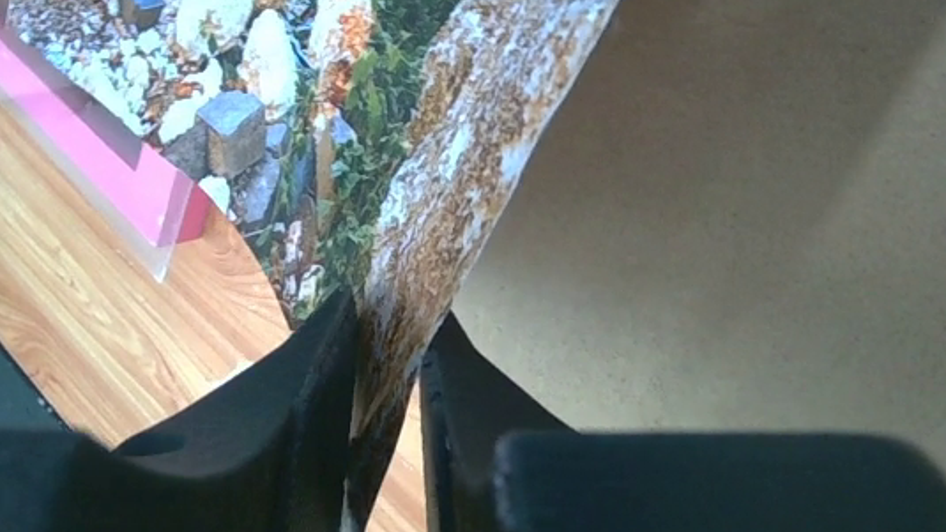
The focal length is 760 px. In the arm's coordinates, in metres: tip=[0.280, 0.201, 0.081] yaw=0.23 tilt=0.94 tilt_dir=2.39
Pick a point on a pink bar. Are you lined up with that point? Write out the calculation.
Pink bar: pixel (156, 197)
Spot straight below the gripper: (535, 255)
Offset right in the picture: about -0.147 m
Offset up in the picture: about 0.006 m
Picture right, in the arm's axes = (cos(yaw), sin(yaw)) = (cos(0.23), sin(0.23)) = (0.974, 0.228)
Picture up, in the arm's axes = (-sin(yaw), cos(yaw)) = (-0.228, 0.974)
Move = offset right * picture right + offset up * picture up = -0.147 * (0.974, 0.228) + 0.006 * (-0.228, 0.974) = (-0.145, -0.028) m
New position = tip + move = (0.280, 0.201) + (-0.145, -0.028) = (0.135, 0.173) m
Length of the move = sqrt((-0.145)^2 + (-0.028)^2) = 0.148 m
Lined up (within 0.02 m)? 0.148 >= 0.02, so no
